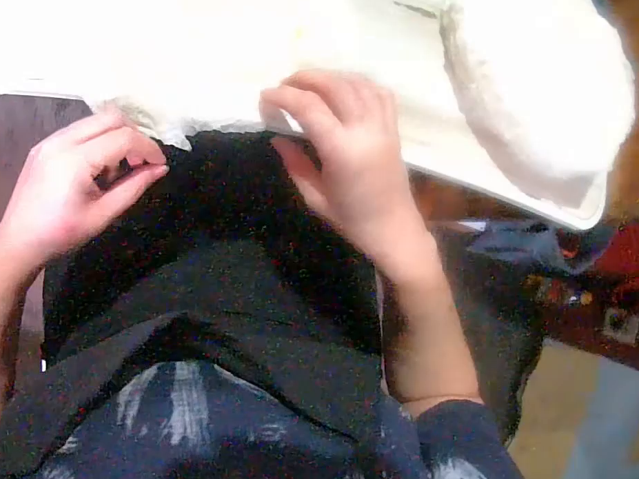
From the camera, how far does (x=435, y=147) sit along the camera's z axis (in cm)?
33.1

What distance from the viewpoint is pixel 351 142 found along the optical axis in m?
0.25

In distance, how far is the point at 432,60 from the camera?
0.33 m

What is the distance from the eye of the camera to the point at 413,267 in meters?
0.29

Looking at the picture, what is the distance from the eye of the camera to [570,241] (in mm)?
717

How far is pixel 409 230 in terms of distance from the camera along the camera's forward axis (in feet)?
0.94

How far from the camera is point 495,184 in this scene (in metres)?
0.34

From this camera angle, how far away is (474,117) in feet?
1.09
